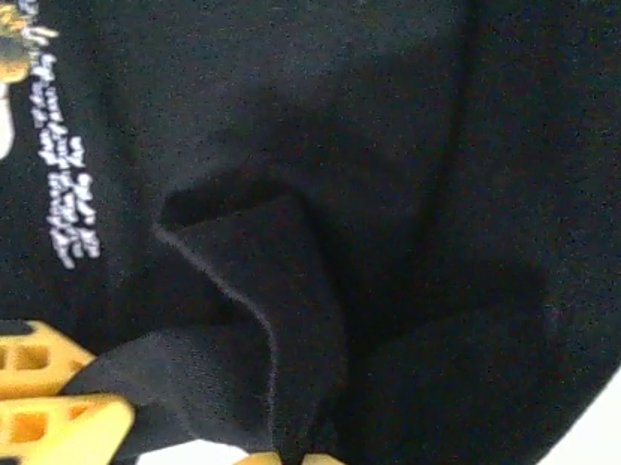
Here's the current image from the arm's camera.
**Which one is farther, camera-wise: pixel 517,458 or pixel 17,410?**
pixel 17,410

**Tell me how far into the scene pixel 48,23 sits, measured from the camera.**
23.5 cm

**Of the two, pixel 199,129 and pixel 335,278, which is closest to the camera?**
pixel 335,278

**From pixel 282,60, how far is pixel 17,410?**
13.2 cm

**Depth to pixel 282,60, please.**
18.2 cm

